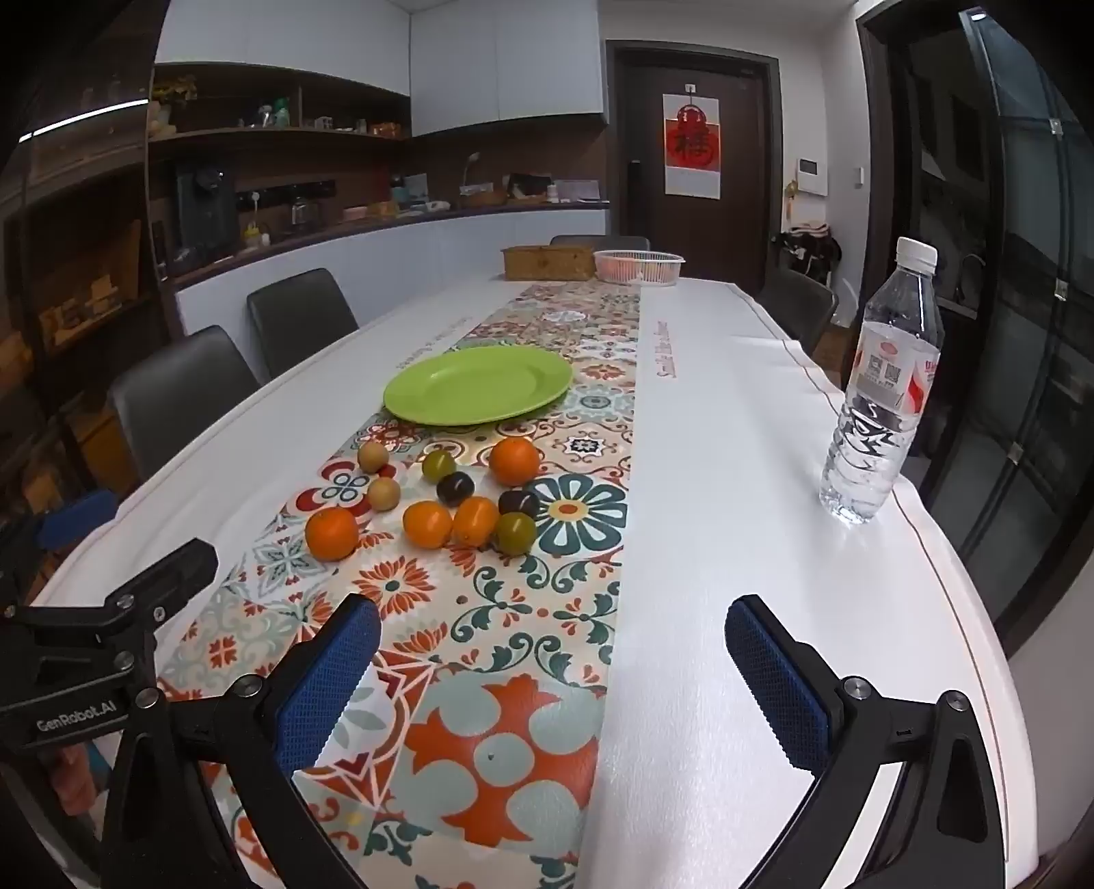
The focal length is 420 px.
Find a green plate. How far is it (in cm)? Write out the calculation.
Location: (484, 383)
Edges: (383, 400), (571, 370)
Span in the image = sqrt((571 - 383)^2 + (400 - 370)^2) = 190 px
Real span ≈ 21.8 cm
Depth = focal length * real span / span in the image = 420 * 21.8 / 190 = 48.2 cm
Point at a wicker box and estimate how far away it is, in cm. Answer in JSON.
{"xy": [526, 263], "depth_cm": 111.3}
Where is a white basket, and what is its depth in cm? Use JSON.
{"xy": [617, 267], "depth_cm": 104.7}
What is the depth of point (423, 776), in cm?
15.2
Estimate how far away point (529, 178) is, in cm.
191.7
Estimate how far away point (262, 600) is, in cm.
23.5
